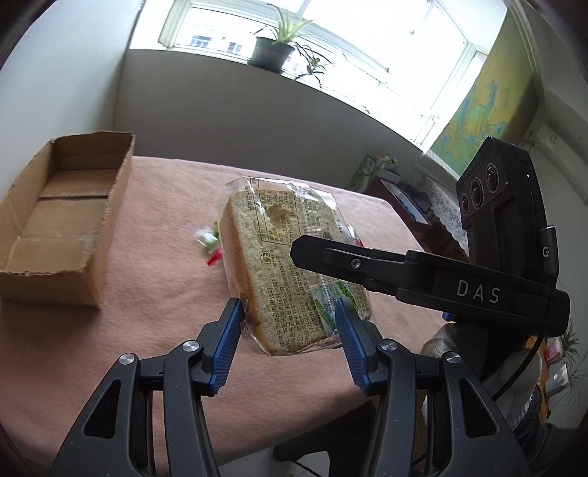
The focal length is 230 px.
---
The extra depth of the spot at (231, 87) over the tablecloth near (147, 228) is 15 in.
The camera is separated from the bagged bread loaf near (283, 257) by 5 in.
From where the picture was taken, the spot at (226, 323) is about 3 in away.
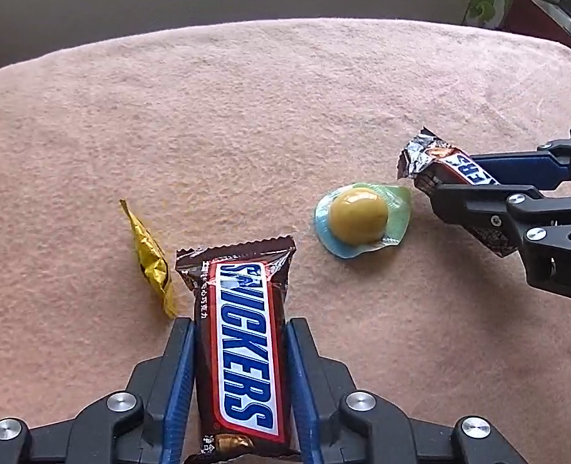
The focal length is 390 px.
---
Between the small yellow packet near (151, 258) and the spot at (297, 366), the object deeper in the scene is the small yellow packet near (151, 258).
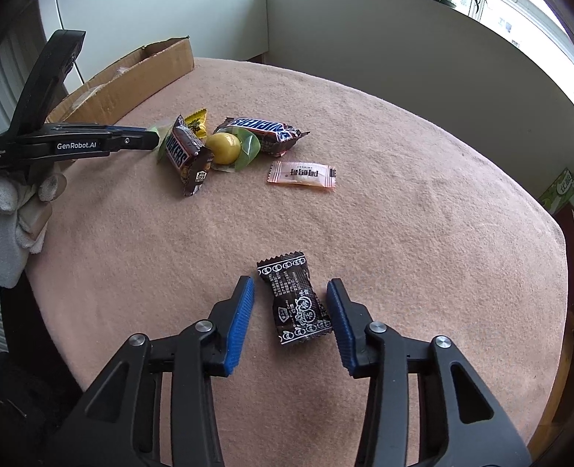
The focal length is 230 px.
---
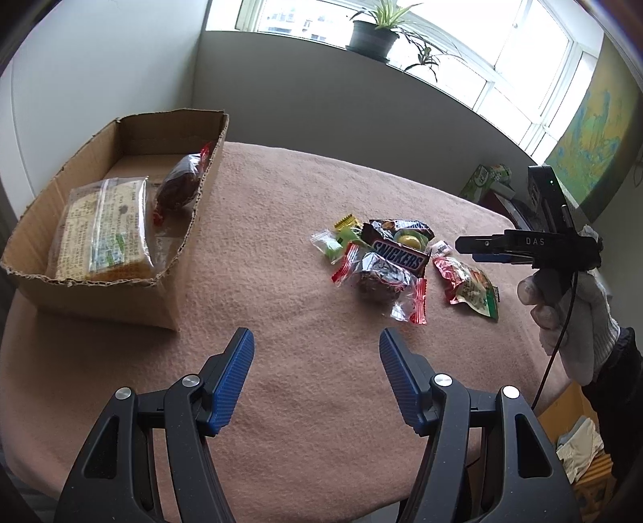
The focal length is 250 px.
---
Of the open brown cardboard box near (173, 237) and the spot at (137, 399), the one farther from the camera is the open brown cardboard box near (173, 237).
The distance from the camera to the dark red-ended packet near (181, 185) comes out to 7 in.
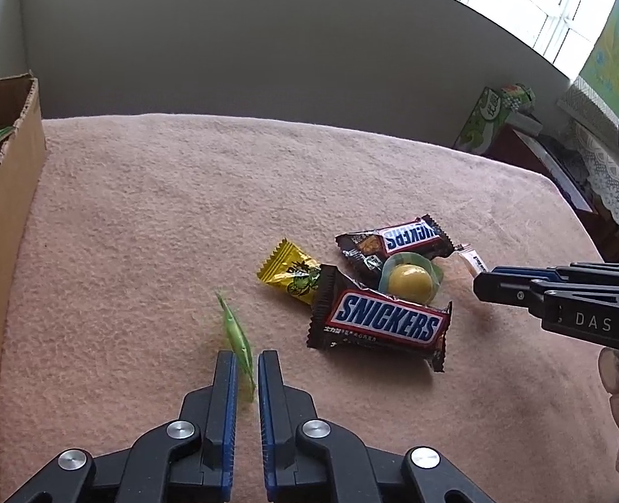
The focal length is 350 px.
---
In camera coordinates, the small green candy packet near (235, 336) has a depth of 6 in.
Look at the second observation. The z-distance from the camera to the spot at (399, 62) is 10 in.
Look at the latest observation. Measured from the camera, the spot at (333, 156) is 11 in away.
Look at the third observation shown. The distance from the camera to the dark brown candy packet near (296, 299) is 4 in.
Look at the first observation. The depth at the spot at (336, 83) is 54 in.
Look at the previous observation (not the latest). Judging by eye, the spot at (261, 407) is 5 in from the camera.
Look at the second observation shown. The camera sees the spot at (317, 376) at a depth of 3 in.
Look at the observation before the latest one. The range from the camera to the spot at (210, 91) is 22 in.
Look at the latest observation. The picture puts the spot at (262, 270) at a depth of 7 in.
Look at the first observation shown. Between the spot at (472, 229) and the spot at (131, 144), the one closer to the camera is the spot at (472, 229).
